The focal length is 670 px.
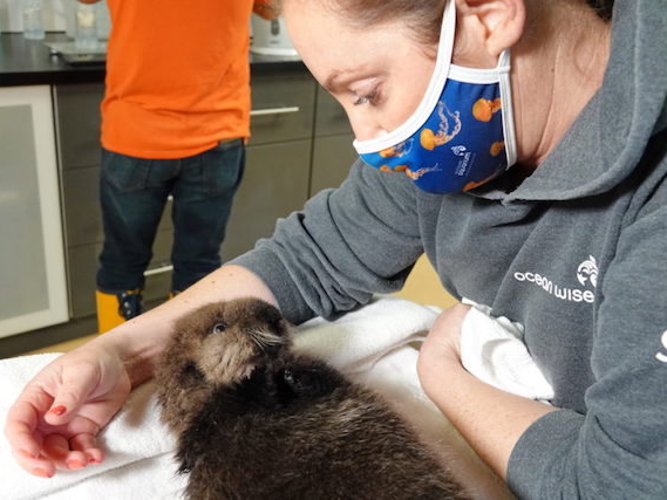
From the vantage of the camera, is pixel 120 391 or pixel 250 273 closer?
pixel 120 391

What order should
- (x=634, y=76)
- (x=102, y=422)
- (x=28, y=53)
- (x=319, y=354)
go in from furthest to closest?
(x=28, y=53) > (x=319, y=354) > (x=102, y=422) > (x=634, y=76)

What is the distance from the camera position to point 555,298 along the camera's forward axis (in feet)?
3.11

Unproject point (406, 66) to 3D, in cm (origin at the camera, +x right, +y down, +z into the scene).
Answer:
(9, -23, 85)

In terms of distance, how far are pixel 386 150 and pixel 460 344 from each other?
1.16 ft

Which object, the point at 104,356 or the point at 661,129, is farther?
the point at 104,356

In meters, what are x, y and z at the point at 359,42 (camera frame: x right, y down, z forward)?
(0.03, -0.25, 0.81)

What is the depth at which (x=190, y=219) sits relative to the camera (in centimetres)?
234

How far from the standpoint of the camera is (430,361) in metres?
1.08

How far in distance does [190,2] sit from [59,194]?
2.75 feet

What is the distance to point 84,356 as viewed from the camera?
985 mm

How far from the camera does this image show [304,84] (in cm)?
275

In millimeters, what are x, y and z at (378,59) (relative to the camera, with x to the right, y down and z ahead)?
(55, -234, 826)

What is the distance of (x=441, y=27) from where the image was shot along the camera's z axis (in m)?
0.82

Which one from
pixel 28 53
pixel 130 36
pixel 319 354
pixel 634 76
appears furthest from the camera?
pixel 28 53

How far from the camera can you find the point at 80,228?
2431 mm

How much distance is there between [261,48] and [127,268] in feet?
3.44

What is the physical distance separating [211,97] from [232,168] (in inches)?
10.5

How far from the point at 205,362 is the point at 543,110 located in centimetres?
62

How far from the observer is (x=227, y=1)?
6.53 feet

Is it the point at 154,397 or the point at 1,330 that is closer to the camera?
the point at 154,397

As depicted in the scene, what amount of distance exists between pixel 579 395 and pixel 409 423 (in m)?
0.25

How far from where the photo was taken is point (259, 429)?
36.3 inches
